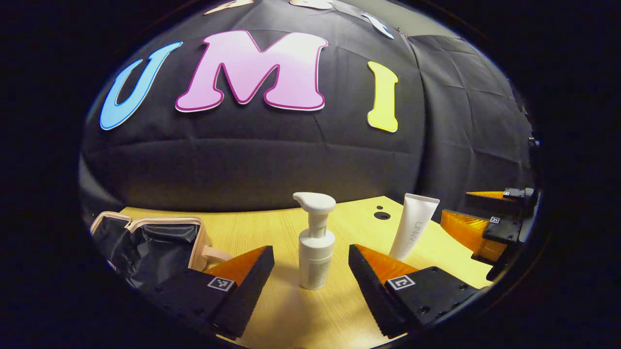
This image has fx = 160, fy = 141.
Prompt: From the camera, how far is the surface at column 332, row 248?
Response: 16.0 cm

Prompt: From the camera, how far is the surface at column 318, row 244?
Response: 15.3 cm

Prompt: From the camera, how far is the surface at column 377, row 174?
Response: 53.3 cm

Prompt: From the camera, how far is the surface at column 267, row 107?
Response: 30.9 cm

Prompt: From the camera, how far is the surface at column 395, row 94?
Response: 43.0 cm

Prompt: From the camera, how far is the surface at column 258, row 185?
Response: 39.1 cm

